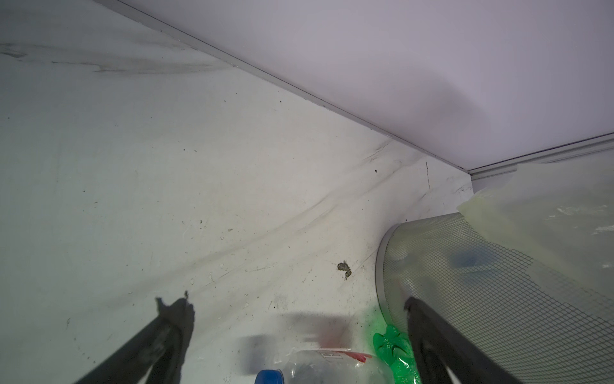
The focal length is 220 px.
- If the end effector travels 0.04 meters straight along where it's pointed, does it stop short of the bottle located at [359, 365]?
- yep
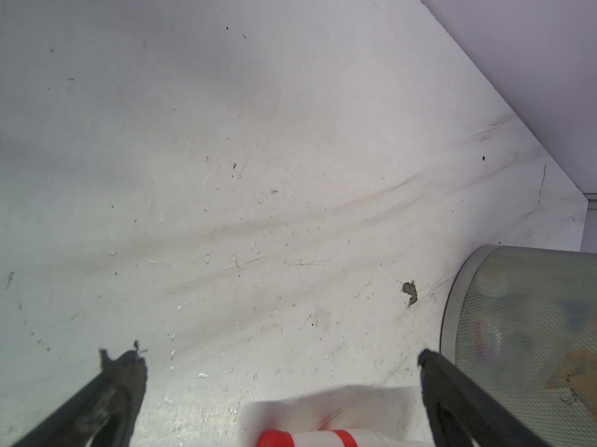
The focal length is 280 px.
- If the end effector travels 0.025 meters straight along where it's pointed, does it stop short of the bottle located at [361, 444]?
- yep
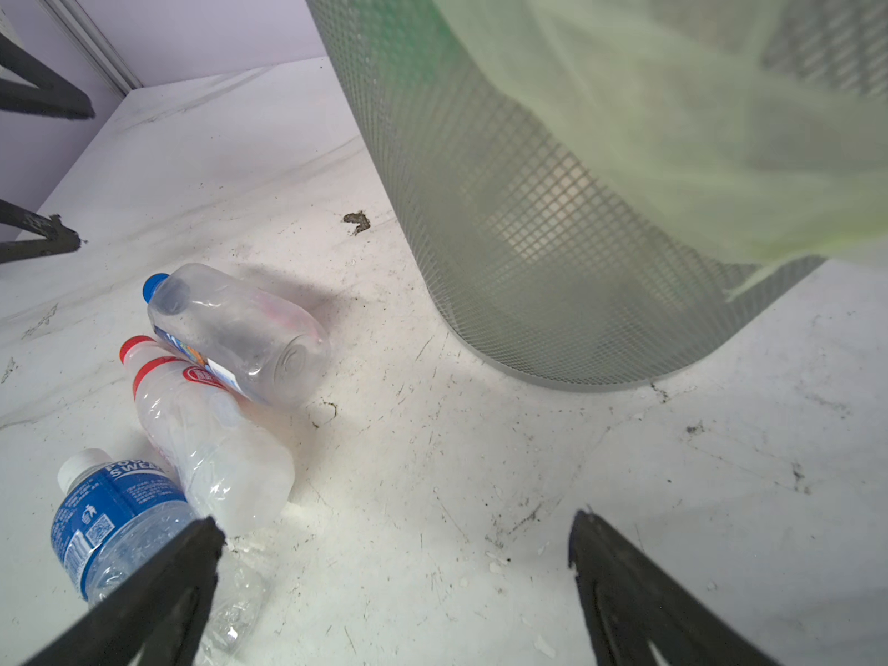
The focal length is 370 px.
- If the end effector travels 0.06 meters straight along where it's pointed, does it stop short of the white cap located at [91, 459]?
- yep
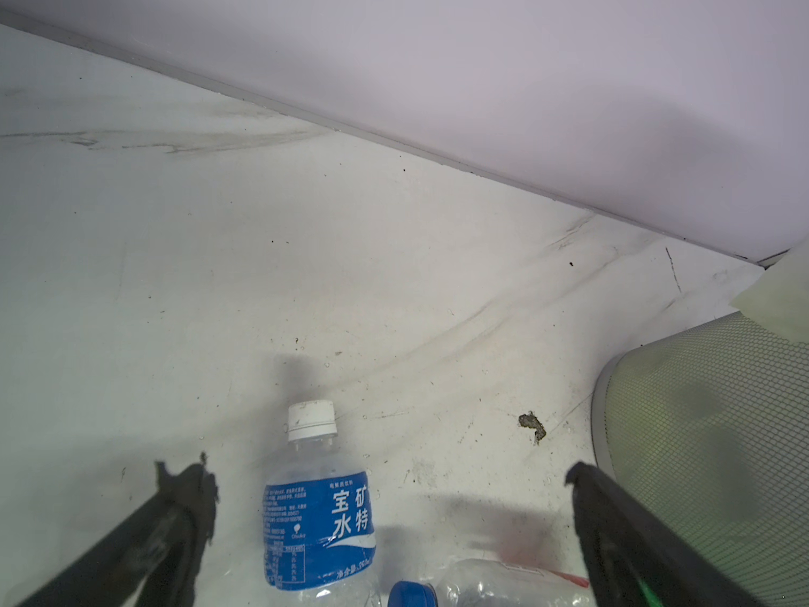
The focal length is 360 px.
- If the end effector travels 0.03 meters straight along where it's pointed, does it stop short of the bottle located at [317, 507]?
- yep
